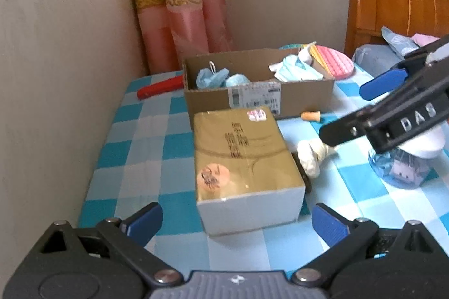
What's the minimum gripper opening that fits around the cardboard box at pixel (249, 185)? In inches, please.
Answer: roughly 3.6 in
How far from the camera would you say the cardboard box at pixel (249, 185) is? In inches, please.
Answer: Looks like 7.9 in.
